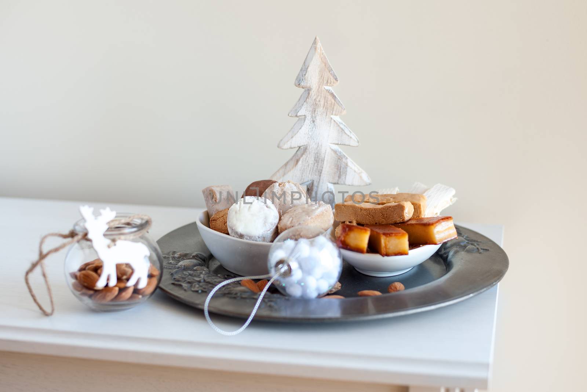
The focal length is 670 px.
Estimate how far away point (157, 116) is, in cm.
99.4
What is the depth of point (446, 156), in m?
0.917
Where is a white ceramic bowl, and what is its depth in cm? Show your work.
Pixel: (386, 261)
Edges: (345, 259), (440, 247)
Size in the image = √((440 - 345)² + (259 - 247)²) = 96 px
Actual size ≈ 9.3 cm
Depth = focal length · actual size / size in the image = 670 · 9.3 / 96 = 64.9 cm
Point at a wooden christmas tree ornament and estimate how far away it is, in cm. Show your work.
Pixel: (318, 133)
Edges: (314, 39), (325, 201)
Size in the image = √((325 - 314)² + (201 - 39)²) = 162 px
Actual size ≈ 19.1 cm
Depth = focal length · actual size / size in the image = 670 · 19.1 / 162 = 79.0 cm
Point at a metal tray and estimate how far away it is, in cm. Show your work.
Pixel: (420, 281)
Edges: (160, 284), (502, 277)
Size in the image = √((502 - 160)² + (284 - 277)²) = 342 px
Actual size ≈ 31.8 cm
Depth = focal length · actual size / size in the image = 670 · 31.8 / 342 = 62.3 cm
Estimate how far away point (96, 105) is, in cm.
101.3
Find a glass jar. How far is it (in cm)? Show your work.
Pixel: (92, 270)
Edges: (67, 283), (161, 254)
Size in the image = √((161 - 67)² + (283 - 254)²) = 98 px
Actual size ≈ 8.3 cm
Depth = focal length · actual size / size in the image = 670 · 8.3 / 98 = 56.7 cm
